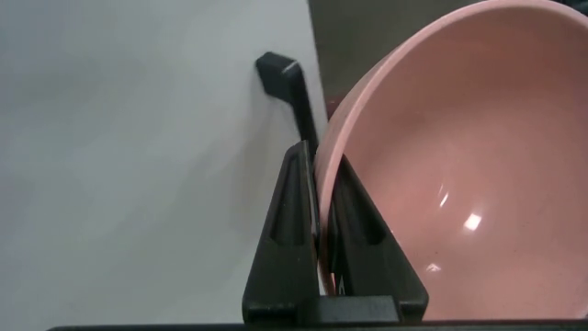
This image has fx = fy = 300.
- Point (x=462, y=62) is how far from the camera? I need it in inches. Return JSON.
- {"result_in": 5.0}
- Give an estimate of the distance between point (x=538, y=86) and point (x=462, y=62). I need it in inches. Return JSON.
- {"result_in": 1.6}
- Check: point (x=463, y=46) nearer than 12 inches to camera? Return JSON.
- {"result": true}
- Compare point (x=462, y=151) with point (x=68, y=250): which one is closer to the camera? Return JSON.
- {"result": "point (x=68, y=250)"}
- Let me know the depth of point (x=538, y=108). I need it in inches. Return JSON.
- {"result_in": 5.5}
